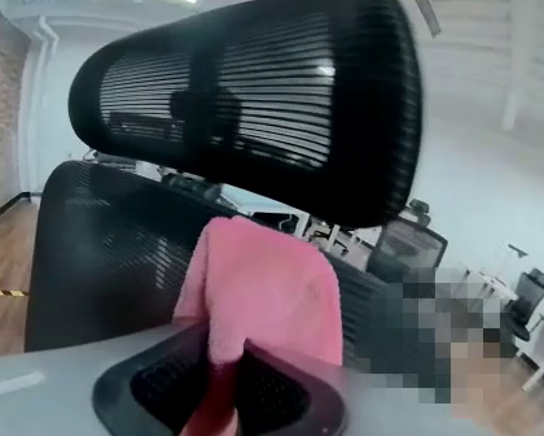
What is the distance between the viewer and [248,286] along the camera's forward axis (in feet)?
0.312

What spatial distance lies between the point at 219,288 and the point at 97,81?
0.265 m

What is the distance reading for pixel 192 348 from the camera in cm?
7.1

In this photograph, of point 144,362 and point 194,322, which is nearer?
point 144,362

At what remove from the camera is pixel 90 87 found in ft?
0.470

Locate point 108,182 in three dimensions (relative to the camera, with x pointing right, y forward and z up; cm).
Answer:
(-19.6, 18.4, 4.7)

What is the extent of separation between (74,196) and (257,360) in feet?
1.000

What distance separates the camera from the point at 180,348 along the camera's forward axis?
0.209ft

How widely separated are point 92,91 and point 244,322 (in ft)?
0.939

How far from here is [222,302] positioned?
8.9 cm

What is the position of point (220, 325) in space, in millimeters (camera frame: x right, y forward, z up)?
(-23, 85, -52)

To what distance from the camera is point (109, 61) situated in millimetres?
135

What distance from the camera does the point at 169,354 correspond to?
57mm

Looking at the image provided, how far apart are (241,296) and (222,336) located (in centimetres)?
2.2

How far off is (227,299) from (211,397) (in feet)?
0.186

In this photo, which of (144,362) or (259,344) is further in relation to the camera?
(259,344)

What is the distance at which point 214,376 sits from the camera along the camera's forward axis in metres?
0.080

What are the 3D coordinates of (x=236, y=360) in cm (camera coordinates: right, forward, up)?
(-1.4, 8.1, -6.9)

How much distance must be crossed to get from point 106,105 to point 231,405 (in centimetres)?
30.4

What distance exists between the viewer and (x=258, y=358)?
0.074 m
